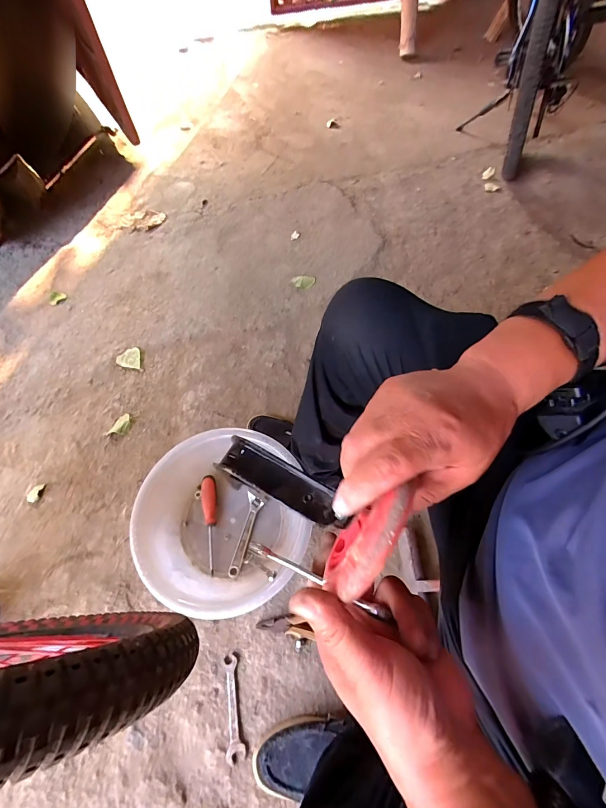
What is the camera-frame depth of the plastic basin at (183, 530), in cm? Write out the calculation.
Edge pixels: (220, 428), (220, 620)
Actual size across the view ≈ 39.4 cm
Apparent size = 620 - 428 = 192 px
Focal length ≈ 350 px
Distance from the camera = focal length · actual size / apparent size = 350 · 39.4 / 192 = 71.8 cm
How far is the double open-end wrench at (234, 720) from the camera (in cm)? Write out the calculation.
Edge pixels: (233, 651), (236, 763)
Actual size across the view ≈ 19.8 cm
Apparent size = √((236 - 233)² + (763 - 651)²) = 112 px
Distance from the camera = focal length · actual size / apparent size = 350 · 19.8 / 112 = 61.9 cm
